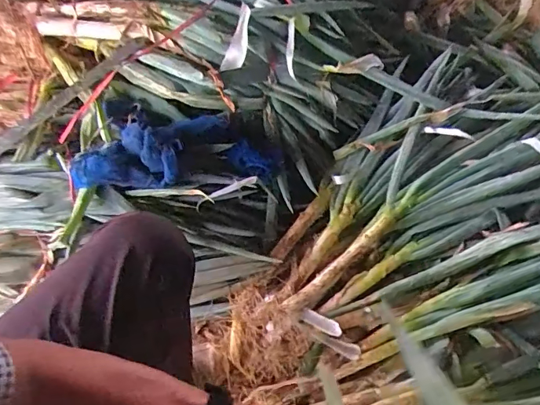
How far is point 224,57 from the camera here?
0.857 meters

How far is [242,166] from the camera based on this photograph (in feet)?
2.893

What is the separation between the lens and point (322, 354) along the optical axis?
31.43 inches

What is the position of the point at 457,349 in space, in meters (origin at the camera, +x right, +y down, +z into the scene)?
(0.311, 0.244, 0.757)

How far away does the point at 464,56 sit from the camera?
1.100 metres

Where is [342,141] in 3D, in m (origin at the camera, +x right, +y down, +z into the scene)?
(0.163, -0.137, 1.024)

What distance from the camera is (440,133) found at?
979mm

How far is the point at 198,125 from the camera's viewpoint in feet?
2.835

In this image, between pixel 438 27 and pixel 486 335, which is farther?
pixel 438 27

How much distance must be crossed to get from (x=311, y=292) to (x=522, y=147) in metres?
0.531

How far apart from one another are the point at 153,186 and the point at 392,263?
46.0 centimetres

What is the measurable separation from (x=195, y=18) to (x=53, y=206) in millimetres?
436

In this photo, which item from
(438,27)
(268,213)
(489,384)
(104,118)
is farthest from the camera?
(438,27)

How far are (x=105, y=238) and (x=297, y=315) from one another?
0.441 m

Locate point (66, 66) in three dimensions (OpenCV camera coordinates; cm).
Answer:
(-39.8, -26.6, 89.0)

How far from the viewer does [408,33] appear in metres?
1.201

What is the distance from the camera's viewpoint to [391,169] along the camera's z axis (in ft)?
3.131

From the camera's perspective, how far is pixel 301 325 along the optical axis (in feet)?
2.699

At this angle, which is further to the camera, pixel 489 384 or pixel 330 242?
pixel 330 242

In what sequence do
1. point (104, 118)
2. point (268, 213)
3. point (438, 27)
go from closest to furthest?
point (104, 118) → point (268, 213) → point (438, 27)

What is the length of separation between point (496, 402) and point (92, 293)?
25.22 inches

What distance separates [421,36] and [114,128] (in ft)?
2.748
